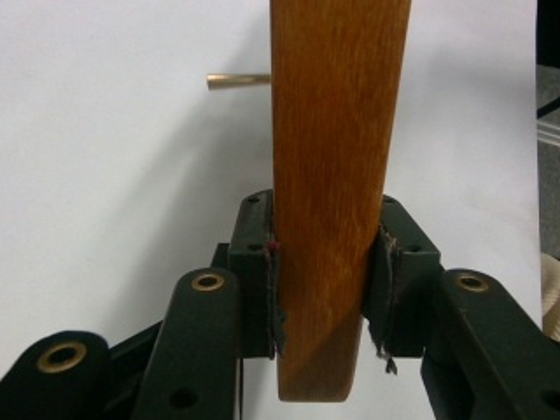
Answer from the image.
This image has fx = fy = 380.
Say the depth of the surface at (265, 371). Maybe 18.0 centimetres.
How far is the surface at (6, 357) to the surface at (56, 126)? Looks like 15.4 centimetres.
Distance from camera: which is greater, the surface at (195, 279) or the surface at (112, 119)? Probably the surface at (112, 119).
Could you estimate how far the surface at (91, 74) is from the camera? 29.3 centimetres, roughly.
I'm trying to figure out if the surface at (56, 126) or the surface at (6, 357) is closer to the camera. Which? The surface at (6, 357) sits closer.
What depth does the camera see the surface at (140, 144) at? It's roughly 25.6 centimetres from the lens.
